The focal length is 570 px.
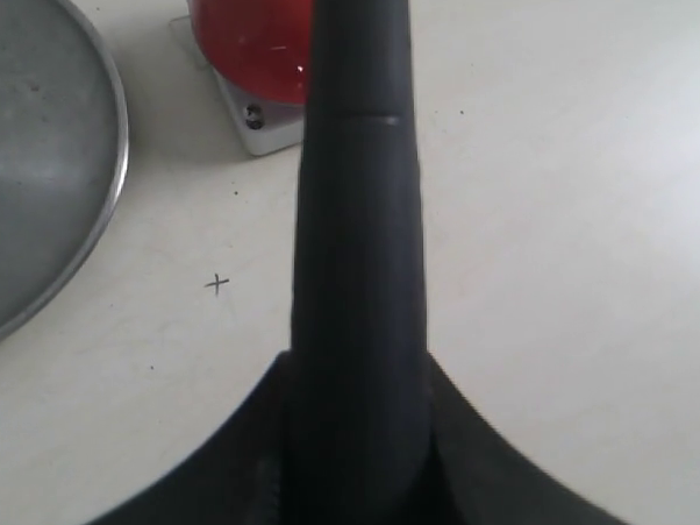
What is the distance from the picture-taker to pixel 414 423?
0.078m

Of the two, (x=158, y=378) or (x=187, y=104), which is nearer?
(x=158, y=378)

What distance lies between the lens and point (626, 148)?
29.5 cm

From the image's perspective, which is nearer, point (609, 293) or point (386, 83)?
point (386, 83)

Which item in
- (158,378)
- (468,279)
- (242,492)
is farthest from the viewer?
(468,279)

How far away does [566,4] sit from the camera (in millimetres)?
313

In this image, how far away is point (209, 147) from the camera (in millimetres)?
268

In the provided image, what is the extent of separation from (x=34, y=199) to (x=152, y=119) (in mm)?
62

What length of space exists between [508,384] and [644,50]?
0.200 meters

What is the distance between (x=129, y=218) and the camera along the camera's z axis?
0.838ft

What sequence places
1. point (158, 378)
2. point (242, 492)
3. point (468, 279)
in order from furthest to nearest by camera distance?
1. point (468, 279)
2. point (158, 378)
3. point (242, 492)

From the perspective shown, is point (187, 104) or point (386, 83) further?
point (187, 104)

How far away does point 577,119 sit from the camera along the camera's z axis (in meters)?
0.296

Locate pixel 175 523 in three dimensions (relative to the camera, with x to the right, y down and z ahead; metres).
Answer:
(-0.018, 0.027, 0.062)

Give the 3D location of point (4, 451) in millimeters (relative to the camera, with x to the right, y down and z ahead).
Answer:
(-134, 73, 228)

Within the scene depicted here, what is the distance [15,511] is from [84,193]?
12.7 cm

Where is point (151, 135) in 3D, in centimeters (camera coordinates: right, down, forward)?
(-9.2, -5.9, 26.6)

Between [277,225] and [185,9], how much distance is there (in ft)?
0.399

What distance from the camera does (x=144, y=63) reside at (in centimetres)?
27.4

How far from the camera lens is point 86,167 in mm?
252

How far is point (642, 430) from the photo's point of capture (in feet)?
0.855

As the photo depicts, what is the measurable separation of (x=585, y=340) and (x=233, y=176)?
0.591 feet

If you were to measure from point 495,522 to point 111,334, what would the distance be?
215 mm
